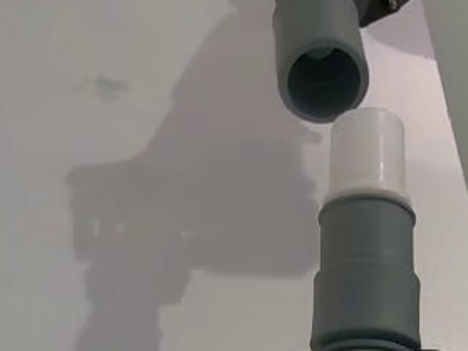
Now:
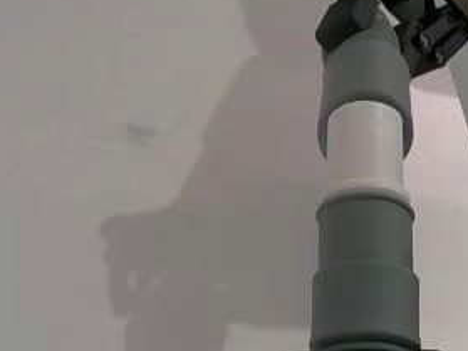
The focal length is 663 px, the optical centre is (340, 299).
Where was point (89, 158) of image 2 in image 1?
[57, 111]
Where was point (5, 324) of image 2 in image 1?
out of view
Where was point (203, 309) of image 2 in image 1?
[164, 258]
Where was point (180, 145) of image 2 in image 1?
[149, 100]
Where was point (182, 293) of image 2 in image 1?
[143, 241]
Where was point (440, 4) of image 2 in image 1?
out of view
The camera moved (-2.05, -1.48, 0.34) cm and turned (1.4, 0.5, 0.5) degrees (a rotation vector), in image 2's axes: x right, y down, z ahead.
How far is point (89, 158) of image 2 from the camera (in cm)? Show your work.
Match in image 1: (57, 111)
Lens distortion: small
Without the rotation = (57, 111) rotated by (-1.4, -0.5, -0.5) degrees = (50, 130)
Parallax in x = 50 - 89 = -39 px
Pixels from centre = 50 - 340 = -290 px
Depth = (focal length * move right - pixels from centre * move ahead) / parallax = (663 * (-2.05) - (-290) * 0.34) / (-39) = (-1359.15 - (-98.6)) / (-39) = -1260.55 / (-39) = 32.3 cm
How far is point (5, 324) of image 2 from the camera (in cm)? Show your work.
Match in image 1: out of view, so can't triangulate
Depth by eye: about 25.6 cm
